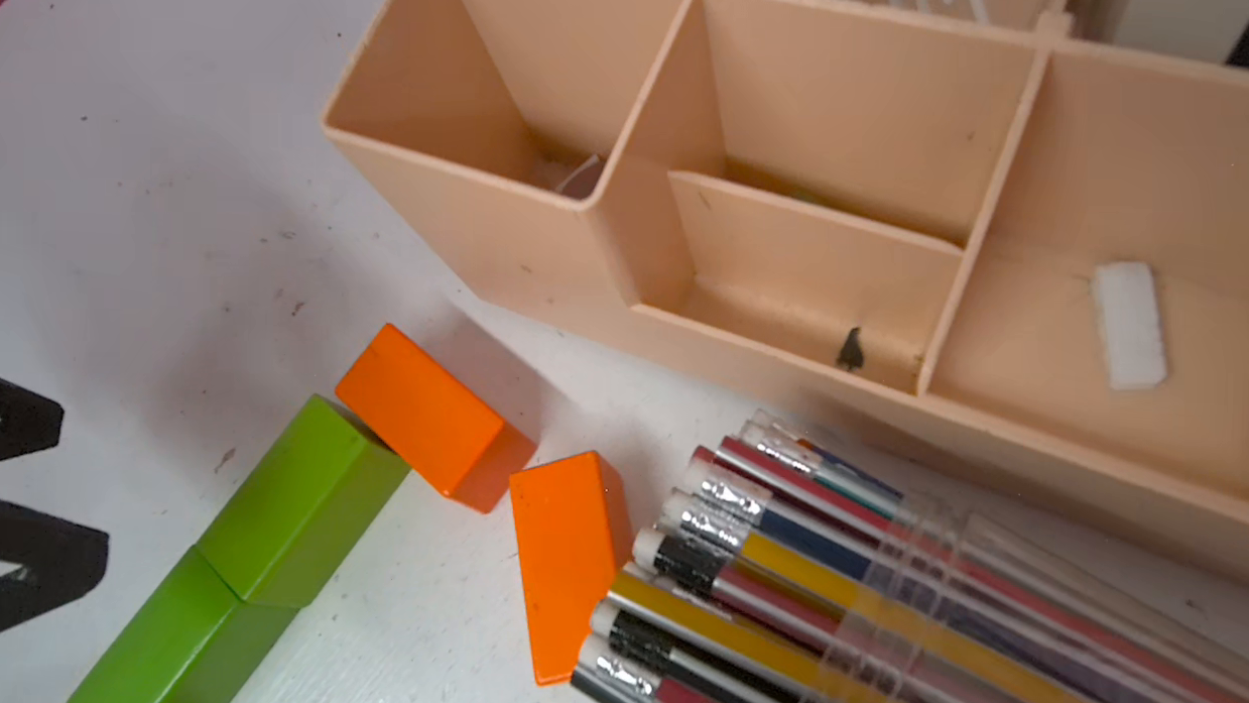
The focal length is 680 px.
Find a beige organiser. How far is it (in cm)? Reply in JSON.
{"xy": [878, 158], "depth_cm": 19.1}
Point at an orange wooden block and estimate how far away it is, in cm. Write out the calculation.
Position in the image: (421, 411)
Edge pixels: (403, 458), (464, 387)
Size in the image = √((464 − 403)² + (458 − 387)²) = 94 px
Real size ≈ 2.9 cm
Depth = focal length × real size ÷ size in the image = 680 × 2.9 ÷ 94 = 21.0 cm
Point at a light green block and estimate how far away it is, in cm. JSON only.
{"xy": [328, 477], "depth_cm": 22.3}
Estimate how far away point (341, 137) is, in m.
0.18
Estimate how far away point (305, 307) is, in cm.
28.1
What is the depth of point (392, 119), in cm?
19.8
